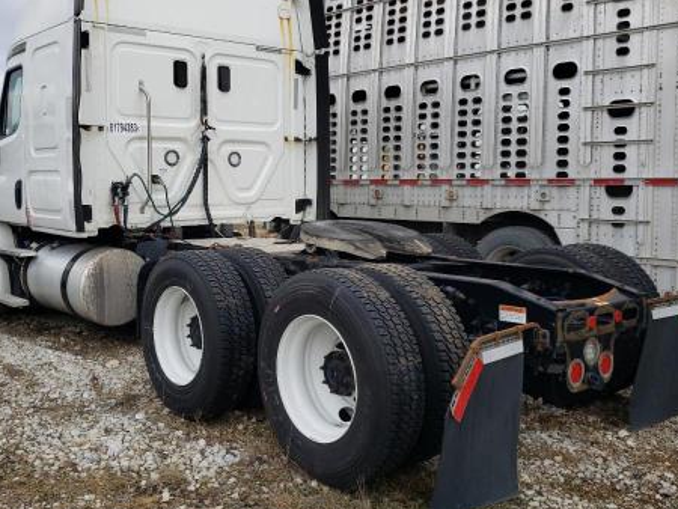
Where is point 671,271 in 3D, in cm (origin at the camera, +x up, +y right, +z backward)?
(-14, 287, -634)

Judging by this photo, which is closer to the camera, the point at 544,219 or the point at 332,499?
the point at 332,499

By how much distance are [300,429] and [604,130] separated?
446cm

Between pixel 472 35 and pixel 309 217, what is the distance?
265cm

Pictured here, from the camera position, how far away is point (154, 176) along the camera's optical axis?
20.1ft

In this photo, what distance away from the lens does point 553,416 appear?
467cm

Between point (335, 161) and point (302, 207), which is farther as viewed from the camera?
point (335, 161)

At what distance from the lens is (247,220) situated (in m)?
6.79

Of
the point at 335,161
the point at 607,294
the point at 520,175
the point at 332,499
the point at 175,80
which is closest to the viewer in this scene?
the point at 332,499

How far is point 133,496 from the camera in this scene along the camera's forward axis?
11.6 ft

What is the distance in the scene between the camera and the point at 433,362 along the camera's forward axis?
10.9 feet

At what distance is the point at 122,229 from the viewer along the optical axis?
6194 millimetres

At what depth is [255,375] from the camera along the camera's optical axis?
447 cm

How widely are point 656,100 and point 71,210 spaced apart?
512 cm

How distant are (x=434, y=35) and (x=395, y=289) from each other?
518 centimetres

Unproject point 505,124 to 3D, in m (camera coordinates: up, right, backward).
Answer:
(1.34, 1.71, -7.42)

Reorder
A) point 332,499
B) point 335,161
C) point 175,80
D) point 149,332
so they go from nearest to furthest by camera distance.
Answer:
point 332,499, point 149,332, point 175,80, point 335,161

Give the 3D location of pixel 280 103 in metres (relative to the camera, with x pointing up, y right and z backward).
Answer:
(1.46, -0.56, -6.88)

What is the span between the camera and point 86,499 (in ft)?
11.5

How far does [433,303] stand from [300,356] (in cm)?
85

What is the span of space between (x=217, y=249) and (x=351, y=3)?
500 centimetres

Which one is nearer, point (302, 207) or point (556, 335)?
point (556, 335)

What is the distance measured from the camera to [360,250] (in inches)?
184
